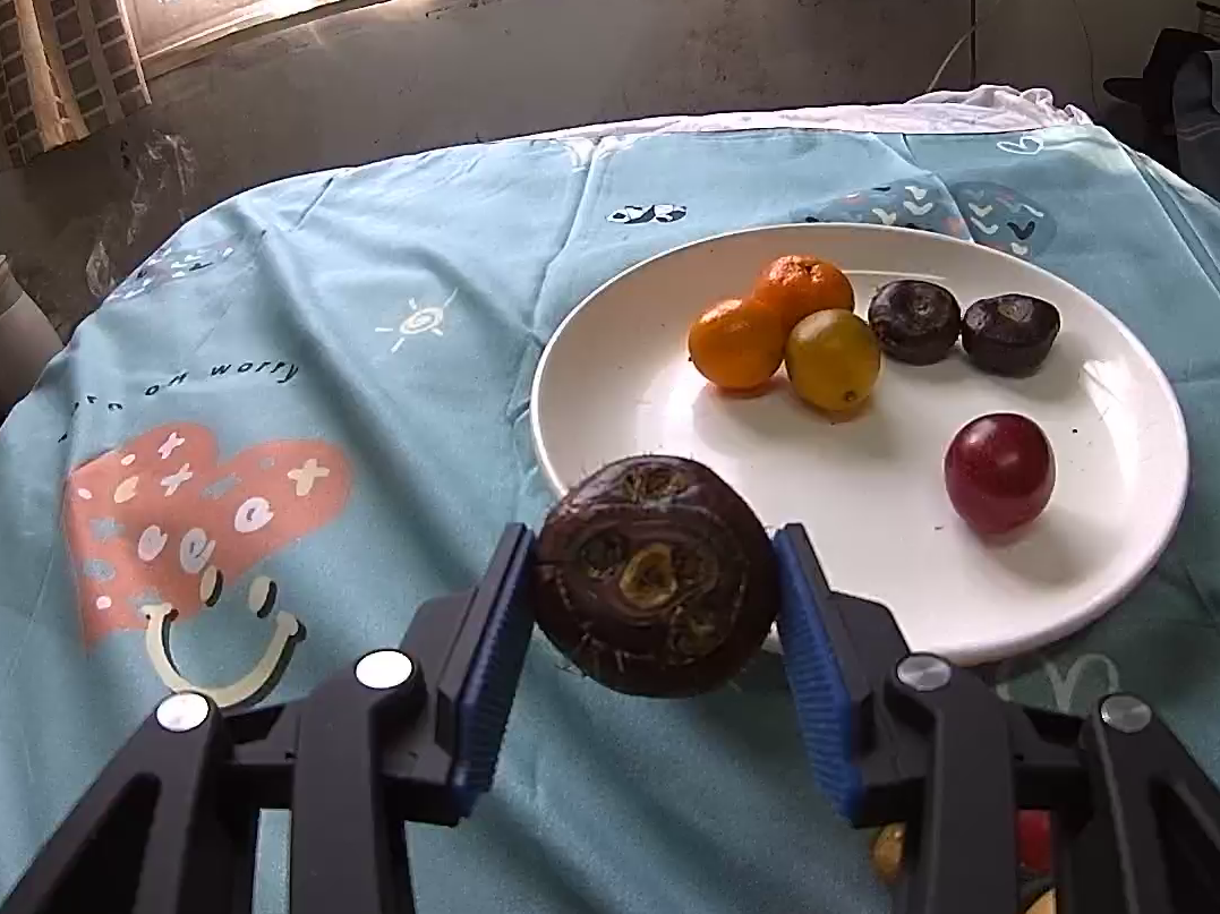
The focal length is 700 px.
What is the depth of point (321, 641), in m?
0.196
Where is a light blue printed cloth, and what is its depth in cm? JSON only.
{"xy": [296, 402], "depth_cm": 30.1}
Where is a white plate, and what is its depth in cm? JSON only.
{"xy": [616, 386], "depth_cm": 28.8}
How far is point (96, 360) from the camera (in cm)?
34.3
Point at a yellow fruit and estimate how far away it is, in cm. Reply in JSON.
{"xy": [830, 356], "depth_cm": 26.0}
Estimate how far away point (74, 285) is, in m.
0.916
